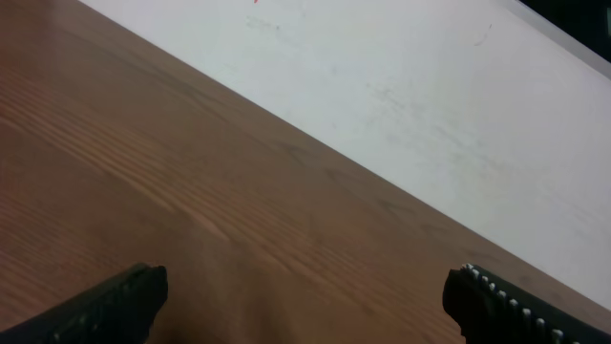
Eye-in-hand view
Operator: Straight-line distance, point (131, 174) to point (419, 66)? Answer in inches. Leave out the unit.
Robot: 18.4
Operator: How far is point (305, 67) away from point (43, 279)? Answer in inches. Leave out the unit.
Robot: 18.5
Operator: What is the distance between point (546, 146) and point (373, 237), measured point to point? Answer in inches. Leave out the unit.
Robot: 15.1
Operator: How much distance separates the camera from point (419, 66)? Answer in inches. Leave out the unit.
Robot: 20.9
Operator: Of point (73, 263) and point (131, 174), which is a longer way from the camera?
Robot: point (131, 174)
Operator: What depth does the camera see point (305, 67) at? Answer in inches. Leave out the unit.
Robot: 22.0
Operator: Between point (43, 279) and point (546, 146), which is further from where the shot was taken?
Robot: point (546, 146)
